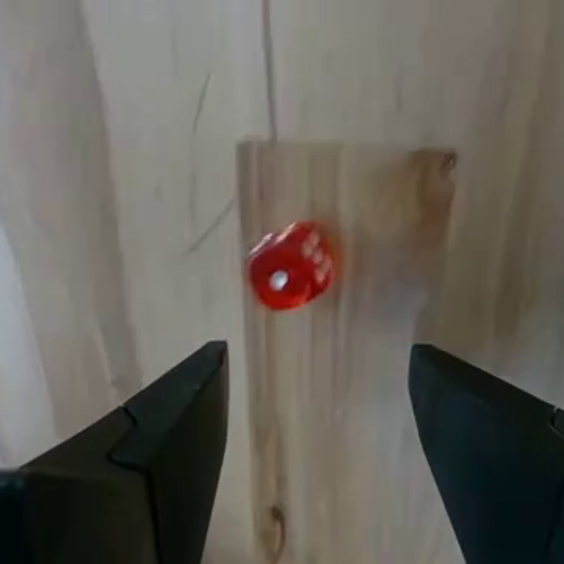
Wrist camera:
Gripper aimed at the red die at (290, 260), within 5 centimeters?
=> yes
